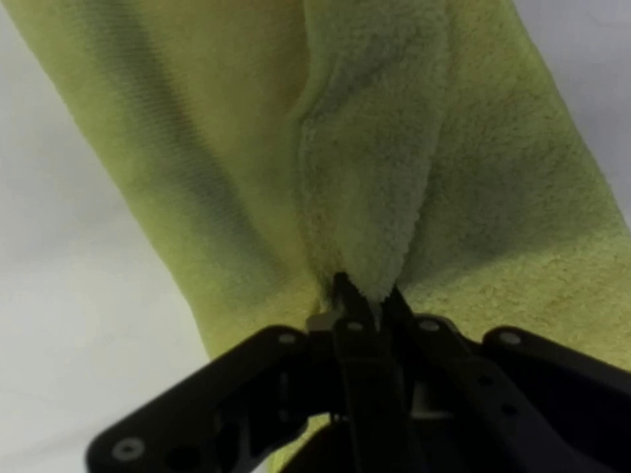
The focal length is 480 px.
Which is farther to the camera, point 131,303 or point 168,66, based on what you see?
point 131,303

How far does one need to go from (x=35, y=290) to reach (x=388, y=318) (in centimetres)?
13.5

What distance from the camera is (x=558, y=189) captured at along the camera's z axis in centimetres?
16.7

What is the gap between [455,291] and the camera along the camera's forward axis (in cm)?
17.4

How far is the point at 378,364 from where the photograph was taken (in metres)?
0.104

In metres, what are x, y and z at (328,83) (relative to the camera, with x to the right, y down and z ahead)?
(0.004, -0.048, 0.153)

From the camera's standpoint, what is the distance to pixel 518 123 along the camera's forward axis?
161mm

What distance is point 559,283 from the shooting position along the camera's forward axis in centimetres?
17.5

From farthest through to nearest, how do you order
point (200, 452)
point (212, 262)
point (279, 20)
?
point (212, 262)
point (279, 20)
point (200, 452)

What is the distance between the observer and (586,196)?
169 millimetres

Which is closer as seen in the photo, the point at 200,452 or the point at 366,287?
the point at 200,452

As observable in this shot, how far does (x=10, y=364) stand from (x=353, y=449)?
176 mm

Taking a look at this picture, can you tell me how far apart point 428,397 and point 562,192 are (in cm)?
9.3

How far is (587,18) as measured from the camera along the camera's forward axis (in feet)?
0.509

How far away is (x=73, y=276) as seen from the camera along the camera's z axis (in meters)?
0.179

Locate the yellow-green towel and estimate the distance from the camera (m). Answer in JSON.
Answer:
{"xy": [366, 170], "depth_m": 0.163}

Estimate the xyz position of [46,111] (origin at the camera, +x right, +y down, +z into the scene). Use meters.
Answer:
(-0.092, -0.043, 0.160)

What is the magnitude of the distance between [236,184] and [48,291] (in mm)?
87
